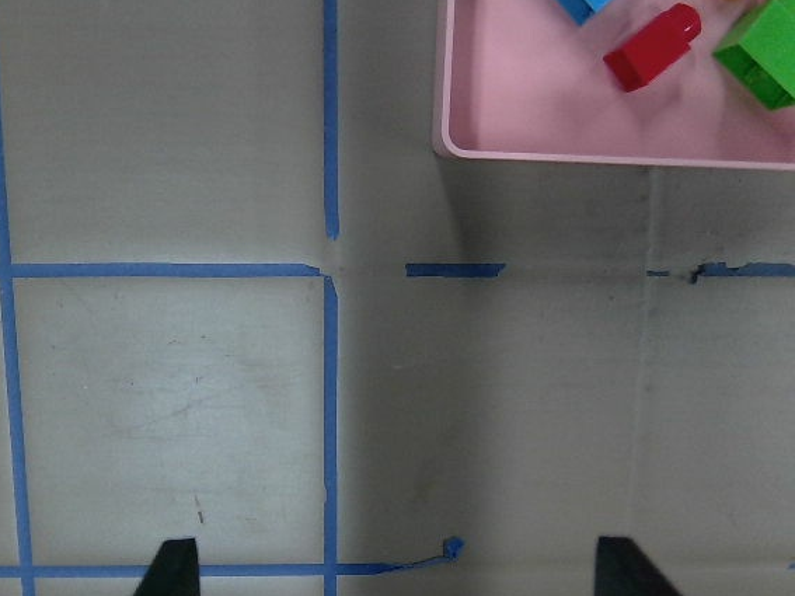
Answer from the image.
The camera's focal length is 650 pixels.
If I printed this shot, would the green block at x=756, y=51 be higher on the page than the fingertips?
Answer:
Yes.
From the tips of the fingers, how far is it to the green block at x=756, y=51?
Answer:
The fingertips are 44.0 centimetres from the green block at x=756, y=51.
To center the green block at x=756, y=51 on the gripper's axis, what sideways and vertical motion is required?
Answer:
The sideways and vertical offset from the gripper's axis to the green block at x=756, y=51 is 25.6 centimetres right and 20.0 centimetres up.
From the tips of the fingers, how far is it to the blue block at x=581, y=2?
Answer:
The fingertips are 41.7 centimetres from the blue block at x=581, y=2.
